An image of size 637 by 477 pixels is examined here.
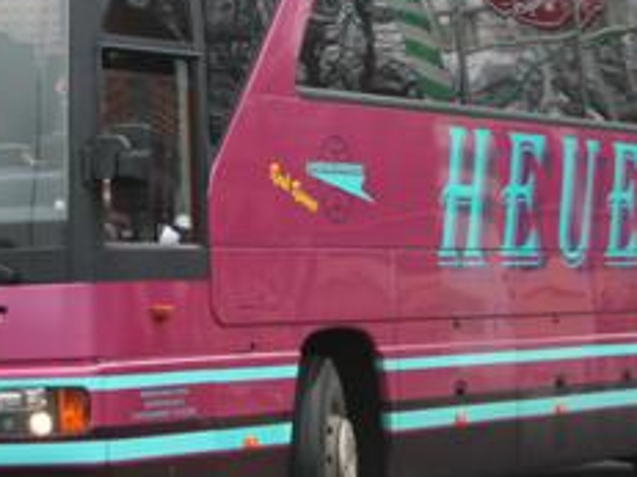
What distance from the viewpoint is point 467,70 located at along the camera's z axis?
14.4m

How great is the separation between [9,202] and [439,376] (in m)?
3.61

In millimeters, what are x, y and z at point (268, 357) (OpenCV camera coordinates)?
(-228, 543, 12146)

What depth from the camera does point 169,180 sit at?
11519 mm

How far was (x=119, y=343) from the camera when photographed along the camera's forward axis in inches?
435

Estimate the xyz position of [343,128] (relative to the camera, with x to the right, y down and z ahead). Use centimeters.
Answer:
(12, -54, 1292)

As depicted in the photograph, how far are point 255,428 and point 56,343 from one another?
1.41m

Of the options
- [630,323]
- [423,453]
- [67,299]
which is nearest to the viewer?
[67,299]

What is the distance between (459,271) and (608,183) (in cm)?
229

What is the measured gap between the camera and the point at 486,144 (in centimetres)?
1459

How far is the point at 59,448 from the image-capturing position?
35.7 ft

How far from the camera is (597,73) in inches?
638

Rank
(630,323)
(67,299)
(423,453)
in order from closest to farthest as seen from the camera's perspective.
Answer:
(67,299), (423,453), (630,323)

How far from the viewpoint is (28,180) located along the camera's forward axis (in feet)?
36.2

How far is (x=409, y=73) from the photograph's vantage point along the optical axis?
540 inches

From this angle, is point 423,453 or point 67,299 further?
point 423,453

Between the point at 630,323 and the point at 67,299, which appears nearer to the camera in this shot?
the point at 67,299

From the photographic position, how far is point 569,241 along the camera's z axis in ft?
51.4

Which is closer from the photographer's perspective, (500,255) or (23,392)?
(23,392)

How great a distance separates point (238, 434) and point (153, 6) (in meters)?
1.95

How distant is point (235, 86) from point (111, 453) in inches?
75.6

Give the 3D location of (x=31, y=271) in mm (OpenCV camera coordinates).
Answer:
(-1186, 138, 10918)

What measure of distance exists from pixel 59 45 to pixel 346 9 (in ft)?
7.67
